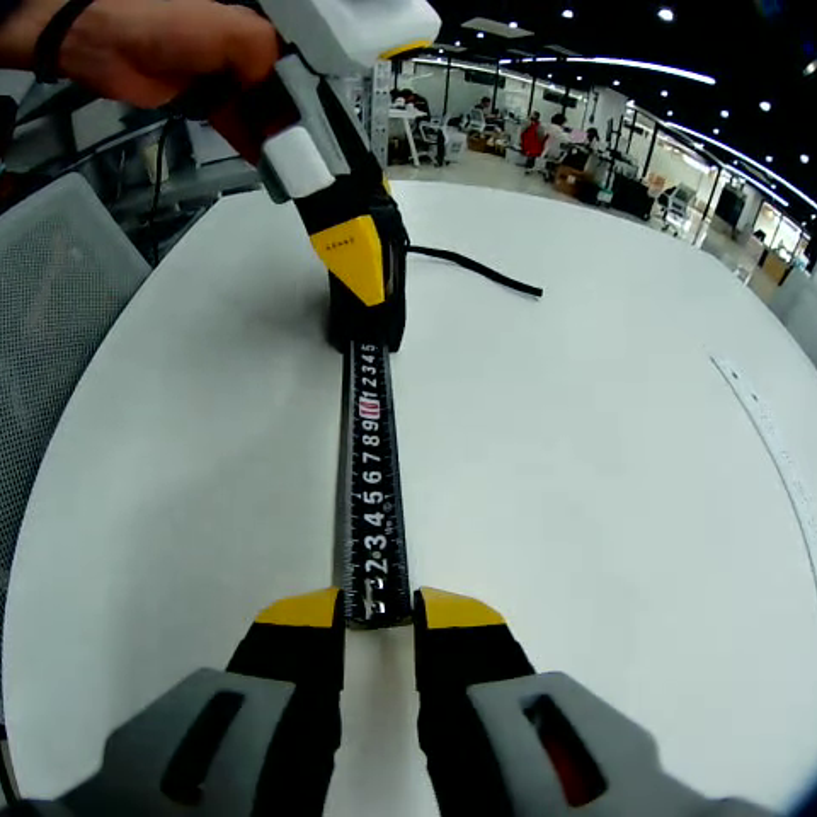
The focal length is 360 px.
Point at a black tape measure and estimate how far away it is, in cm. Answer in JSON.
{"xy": [375, 586], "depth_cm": 11.6}
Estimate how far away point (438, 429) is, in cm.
18.6
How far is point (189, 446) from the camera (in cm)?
17.3
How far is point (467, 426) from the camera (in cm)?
18.9
